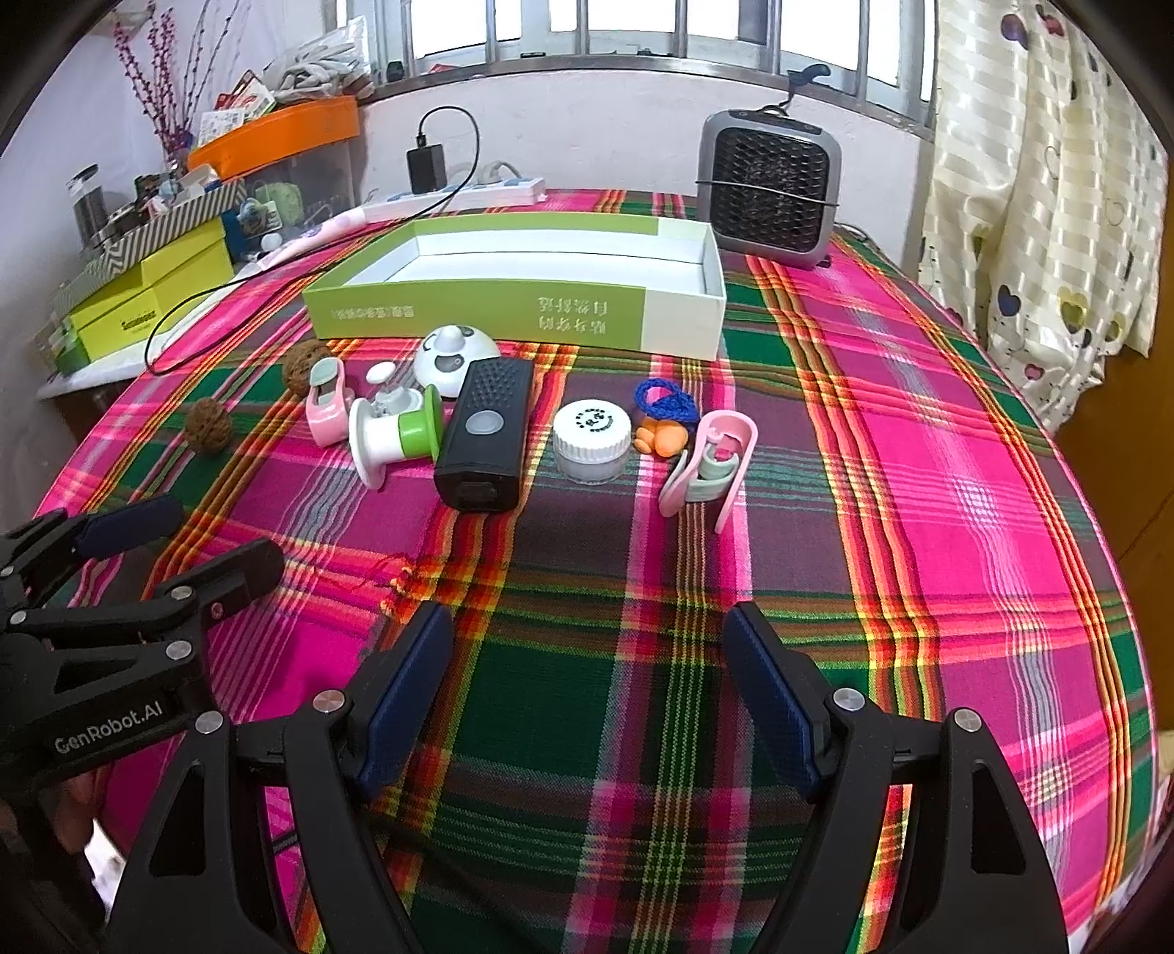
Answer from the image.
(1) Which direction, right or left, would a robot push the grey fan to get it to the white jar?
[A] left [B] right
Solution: A
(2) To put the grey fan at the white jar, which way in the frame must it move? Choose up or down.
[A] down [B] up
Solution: A
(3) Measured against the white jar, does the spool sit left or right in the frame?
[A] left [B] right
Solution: A
